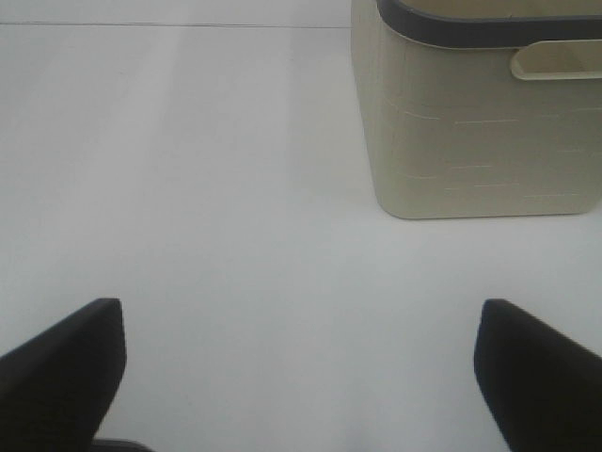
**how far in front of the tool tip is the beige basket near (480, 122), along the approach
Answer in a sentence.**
To be level with the beige basket near (480, 122), the gripper must still advance 249mm.

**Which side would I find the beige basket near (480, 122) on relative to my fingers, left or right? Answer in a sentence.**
The side of the gripper that the beige basket near (480, 122) is on is the right.

